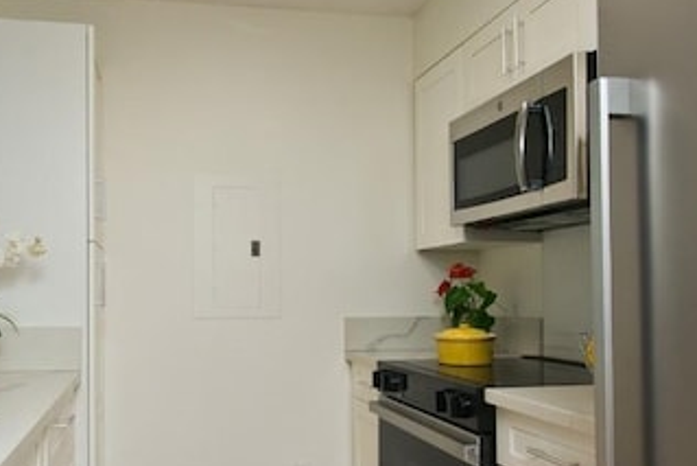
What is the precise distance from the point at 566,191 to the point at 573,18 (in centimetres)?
51

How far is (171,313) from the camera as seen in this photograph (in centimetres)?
265

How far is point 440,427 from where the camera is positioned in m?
1.84

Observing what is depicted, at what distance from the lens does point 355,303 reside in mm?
2911

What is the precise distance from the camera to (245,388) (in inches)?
107

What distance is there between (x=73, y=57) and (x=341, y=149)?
1.22m

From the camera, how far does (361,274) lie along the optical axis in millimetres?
2936

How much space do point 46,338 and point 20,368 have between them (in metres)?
0.14

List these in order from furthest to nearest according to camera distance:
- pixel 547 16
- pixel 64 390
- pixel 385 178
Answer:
pixel 385 178 → pixel 547 16 → pixel 64 390

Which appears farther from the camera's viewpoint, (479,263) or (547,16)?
(479,263)

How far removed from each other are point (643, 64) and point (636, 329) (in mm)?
376

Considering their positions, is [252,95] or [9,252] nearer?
[9,252]

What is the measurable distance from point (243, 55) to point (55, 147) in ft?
3.31

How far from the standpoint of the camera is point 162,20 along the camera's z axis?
2.78 metres

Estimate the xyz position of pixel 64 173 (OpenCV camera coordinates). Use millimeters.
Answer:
(-992, -203, 2166)

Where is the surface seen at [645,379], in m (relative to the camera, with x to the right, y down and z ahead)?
(0.42, 0.21, 0.97)

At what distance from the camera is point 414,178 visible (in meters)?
3.02

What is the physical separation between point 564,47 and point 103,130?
5.76 ft

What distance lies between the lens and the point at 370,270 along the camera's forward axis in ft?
9.68

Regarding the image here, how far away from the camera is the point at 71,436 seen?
190cm

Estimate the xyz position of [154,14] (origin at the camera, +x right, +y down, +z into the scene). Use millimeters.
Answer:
(-841, -922, 2771)

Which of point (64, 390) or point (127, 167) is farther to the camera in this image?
point (127, 167)

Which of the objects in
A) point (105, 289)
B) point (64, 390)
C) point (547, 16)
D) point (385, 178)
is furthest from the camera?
point (385, 178)
